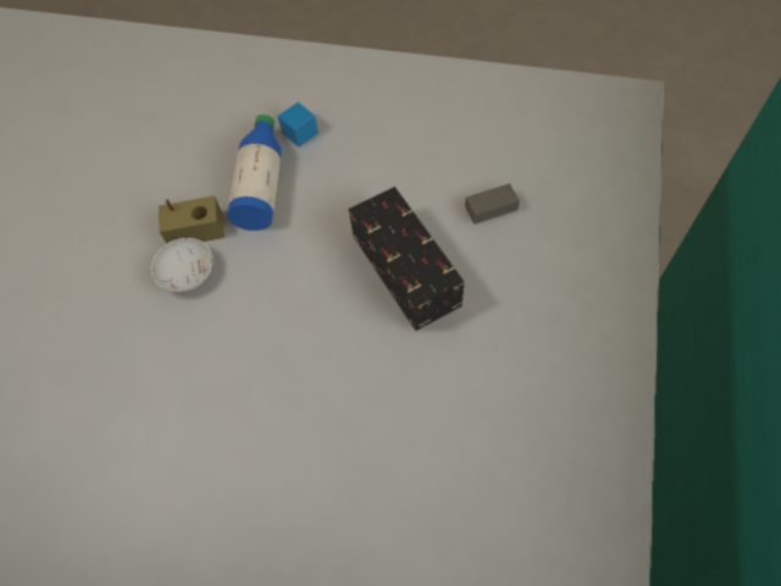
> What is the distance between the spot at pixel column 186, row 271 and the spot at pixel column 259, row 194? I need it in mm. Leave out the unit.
151
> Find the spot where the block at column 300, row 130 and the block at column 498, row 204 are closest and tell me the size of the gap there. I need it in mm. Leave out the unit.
271
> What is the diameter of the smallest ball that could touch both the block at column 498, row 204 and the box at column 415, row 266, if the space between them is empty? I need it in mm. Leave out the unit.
86
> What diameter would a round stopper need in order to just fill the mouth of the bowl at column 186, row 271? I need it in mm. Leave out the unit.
83
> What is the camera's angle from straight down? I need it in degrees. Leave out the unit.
29
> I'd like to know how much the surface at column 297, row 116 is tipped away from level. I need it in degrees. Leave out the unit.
0
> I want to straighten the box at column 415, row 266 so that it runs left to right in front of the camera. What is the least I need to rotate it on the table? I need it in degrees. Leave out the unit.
61
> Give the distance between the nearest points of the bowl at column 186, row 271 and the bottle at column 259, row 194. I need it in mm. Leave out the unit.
49
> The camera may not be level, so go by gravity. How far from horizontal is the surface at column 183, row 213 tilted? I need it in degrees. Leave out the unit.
0
